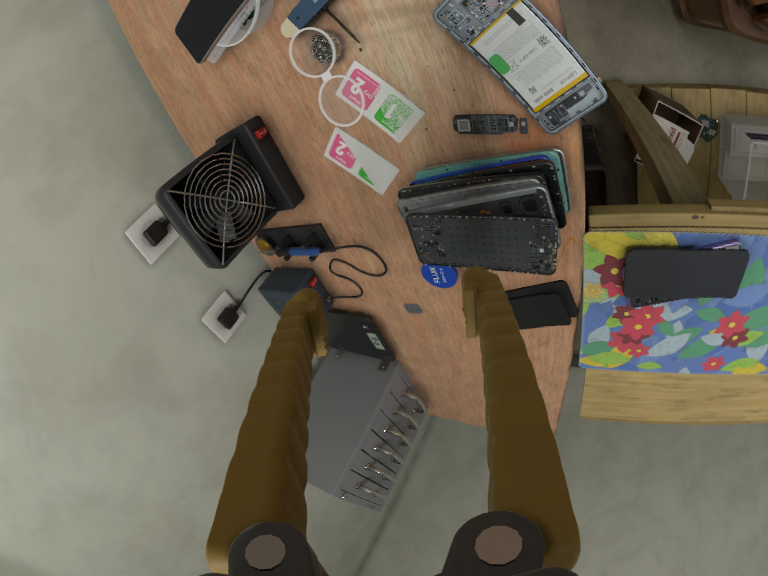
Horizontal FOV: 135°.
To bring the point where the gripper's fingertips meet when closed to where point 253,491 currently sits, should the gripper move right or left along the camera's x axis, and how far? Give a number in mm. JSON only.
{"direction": "left", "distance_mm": 40}

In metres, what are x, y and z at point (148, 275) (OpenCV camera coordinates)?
(-0.444, -0.024, 0.501)

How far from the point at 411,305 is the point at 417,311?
17mm

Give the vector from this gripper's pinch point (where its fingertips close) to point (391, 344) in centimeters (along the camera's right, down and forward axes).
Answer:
(1.1, 11.6, 49.9)

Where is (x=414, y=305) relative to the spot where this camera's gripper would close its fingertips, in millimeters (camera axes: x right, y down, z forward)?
(48, 19, 340)

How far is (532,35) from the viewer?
0.632 feet

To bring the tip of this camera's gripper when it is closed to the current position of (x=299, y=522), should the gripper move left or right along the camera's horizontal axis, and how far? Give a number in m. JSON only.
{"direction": "left", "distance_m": 0.031}

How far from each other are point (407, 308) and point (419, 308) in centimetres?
2.6

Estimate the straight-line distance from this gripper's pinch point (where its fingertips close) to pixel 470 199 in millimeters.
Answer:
145

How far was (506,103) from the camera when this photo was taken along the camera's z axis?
259 millimetres

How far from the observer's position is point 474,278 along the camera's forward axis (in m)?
0.209

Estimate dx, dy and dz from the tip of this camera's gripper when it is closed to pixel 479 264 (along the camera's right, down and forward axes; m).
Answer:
(0.102, -0.039, 0.123)

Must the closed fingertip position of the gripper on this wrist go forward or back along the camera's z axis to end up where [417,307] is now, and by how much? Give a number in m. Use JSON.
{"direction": "forward", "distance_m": 0.341}

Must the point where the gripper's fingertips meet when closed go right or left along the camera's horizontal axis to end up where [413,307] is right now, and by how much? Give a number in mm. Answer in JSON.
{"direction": "right", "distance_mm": 46}

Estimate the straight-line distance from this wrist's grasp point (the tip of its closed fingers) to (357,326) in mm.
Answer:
472

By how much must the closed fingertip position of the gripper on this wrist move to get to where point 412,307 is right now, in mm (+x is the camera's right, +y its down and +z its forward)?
(45, 23, 348)

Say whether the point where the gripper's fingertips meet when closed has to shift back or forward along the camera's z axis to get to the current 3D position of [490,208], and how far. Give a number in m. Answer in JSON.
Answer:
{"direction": "forward", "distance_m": 0.069}

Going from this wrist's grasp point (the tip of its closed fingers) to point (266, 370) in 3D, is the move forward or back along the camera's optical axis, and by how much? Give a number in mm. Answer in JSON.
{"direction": "back", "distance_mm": 101}

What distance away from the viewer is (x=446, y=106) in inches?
11.37
